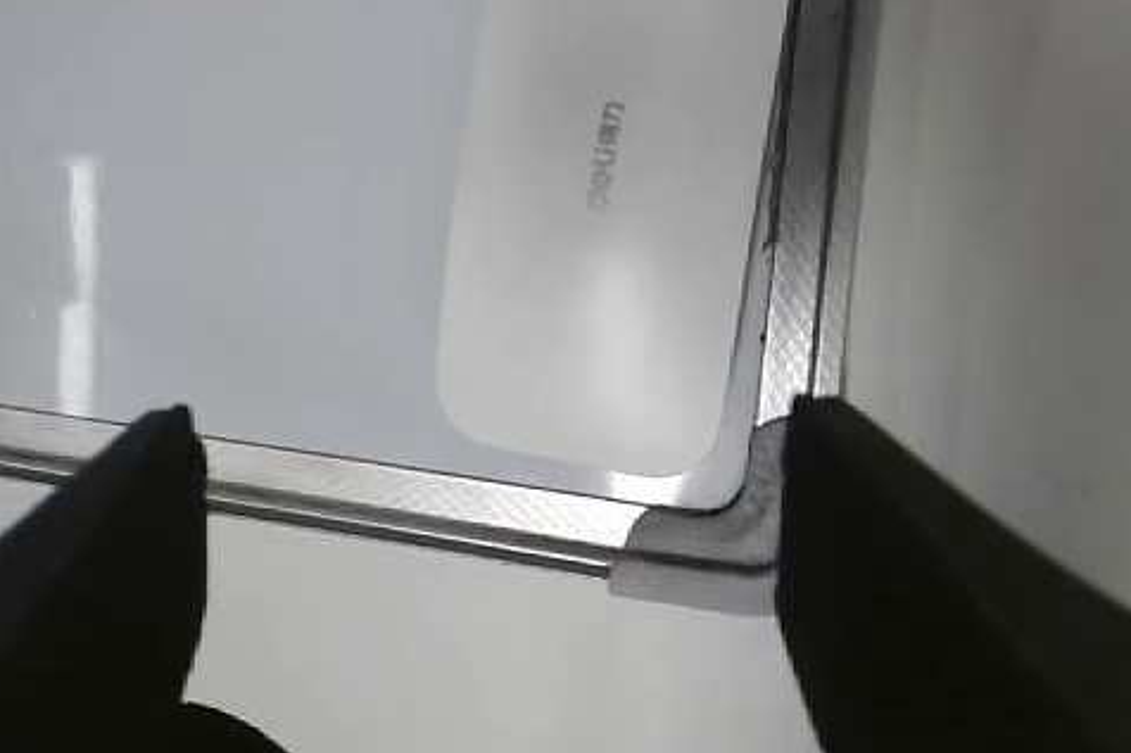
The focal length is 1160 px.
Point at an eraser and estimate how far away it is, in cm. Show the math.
Pixel: (616, 169)
Endpoints: (465, 137), (760, 169)
Apparent size = √((760 − 465)² + (169 − 137)²) = 297 px
Real size ≈ 6.4 cm
Depth = focal length × real size ÷ apparent size = 1160 × 6.4 ÷ 297 = 25.0 cm
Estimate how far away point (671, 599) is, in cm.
28.3
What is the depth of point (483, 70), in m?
0.256
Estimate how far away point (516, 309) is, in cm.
25.3
